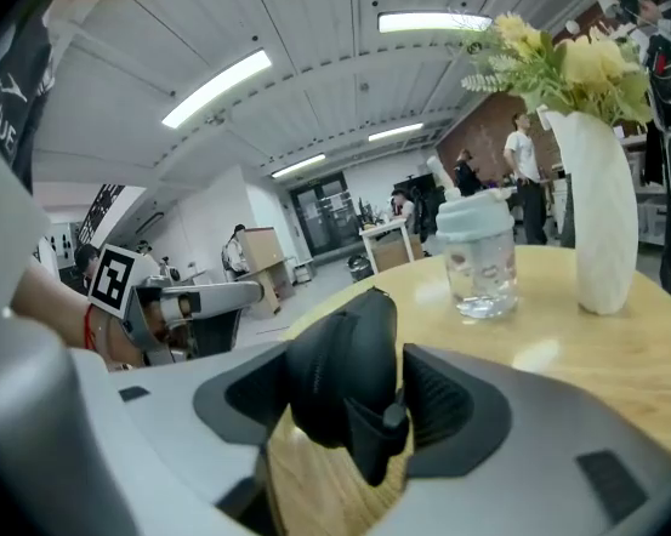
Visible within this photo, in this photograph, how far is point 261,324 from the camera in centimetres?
270.0

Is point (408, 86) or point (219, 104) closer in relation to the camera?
point (219, 104)

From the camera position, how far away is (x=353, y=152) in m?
4.230

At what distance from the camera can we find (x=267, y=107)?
206.2cm

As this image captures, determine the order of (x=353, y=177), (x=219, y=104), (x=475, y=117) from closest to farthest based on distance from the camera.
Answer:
(x=219, y=104)
(x=475, y=117)
(x=353, y=177)

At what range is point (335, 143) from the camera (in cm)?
363.8

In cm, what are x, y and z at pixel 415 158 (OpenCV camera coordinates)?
(230.0, -319.0, 445.9)

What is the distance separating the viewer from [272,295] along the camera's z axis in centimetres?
291.2

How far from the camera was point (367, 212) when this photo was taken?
10.618 ft

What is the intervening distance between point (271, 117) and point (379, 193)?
3.440 metres

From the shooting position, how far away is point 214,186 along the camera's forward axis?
342.5 centimetres

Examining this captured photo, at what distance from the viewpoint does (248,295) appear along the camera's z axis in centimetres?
19.7

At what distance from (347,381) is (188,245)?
518.4 cm

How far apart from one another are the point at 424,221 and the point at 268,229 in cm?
260.1

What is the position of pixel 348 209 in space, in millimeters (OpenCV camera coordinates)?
(364, -1656, 4957)

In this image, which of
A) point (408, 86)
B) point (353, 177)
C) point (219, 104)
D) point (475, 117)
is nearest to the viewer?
point (219, 104)

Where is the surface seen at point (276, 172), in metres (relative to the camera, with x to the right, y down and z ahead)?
(-1.352, -2.085, 3.673)

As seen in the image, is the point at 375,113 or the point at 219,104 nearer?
the point at 219,104

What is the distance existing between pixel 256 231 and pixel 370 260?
5.993 feet

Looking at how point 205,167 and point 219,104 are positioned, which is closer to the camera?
point 219,104

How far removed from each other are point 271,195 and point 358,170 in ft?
8.299

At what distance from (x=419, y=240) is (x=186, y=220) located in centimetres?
500.1

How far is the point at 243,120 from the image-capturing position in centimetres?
215.3
